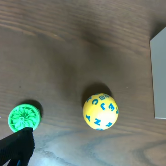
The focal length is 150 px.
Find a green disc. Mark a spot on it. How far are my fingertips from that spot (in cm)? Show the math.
Where the fingertips would meet: at (101, 136), depth ≈ 9.5 cm
Green disc: at (24, 116), depth ≈ 25.8 cm
Ahead = object depth - fingertip depth = 25.8 - 9.5 = 16.3 cm
Right of the fingertips ≈ -13.5 cm
Down from the fingertips ≈ 2.5 cm
Straight-line distance = √(ahead² + right² + down²) = √(16.3² + (-13.5)² + 2.5²) = 21.3 cm
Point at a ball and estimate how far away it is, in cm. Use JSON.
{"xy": [100, 112], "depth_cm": 25.1}
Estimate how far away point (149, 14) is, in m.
0.383
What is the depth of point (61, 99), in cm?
30.2
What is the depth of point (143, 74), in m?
0.349
